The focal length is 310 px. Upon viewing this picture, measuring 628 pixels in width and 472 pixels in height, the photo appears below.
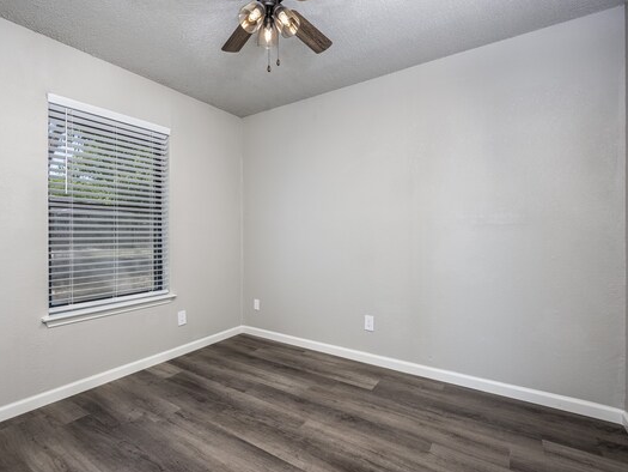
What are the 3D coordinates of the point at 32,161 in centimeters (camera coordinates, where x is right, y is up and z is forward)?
(-191, 51, 203)

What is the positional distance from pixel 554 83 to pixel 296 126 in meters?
2.12

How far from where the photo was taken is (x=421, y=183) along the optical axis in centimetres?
257

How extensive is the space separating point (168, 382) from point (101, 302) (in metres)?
0.83

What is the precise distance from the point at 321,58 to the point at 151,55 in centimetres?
132

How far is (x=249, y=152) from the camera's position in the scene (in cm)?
361

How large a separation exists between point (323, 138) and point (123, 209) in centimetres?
193

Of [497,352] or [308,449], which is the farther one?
[497,352]

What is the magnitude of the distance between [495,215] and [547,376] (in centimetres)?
114

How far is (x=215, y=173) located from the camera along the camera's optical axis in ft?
11.0

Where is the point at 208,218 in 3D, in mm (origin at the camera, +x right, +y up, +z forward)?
(-1130, 187, 3260)

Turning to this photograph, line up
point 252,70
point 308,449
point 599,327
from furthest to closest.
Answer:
point 252,70 → point 599,327 → point 308,449

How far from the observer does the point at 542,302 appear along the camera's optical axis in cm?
215

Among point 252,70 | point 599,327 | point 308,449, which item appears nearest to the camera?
point 308,449

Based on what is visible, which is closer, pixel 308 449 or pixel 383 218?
pixel 308 449

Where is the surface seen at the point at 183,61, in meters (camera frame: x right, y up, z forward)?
(-1.04, 1.39, 2.43)

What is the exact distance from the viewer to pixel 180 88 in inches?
113

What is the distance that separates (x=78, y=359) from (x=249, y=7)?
2.61 metres

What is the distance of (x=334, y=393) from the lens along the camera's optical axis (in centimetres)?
229

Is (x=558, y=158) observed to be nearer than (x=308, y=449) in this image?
No

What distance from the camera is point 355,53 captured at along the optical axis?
2.37 m

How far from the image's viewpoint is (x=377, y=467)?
157cm

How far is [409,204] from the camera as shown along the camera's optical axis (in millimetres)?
2620
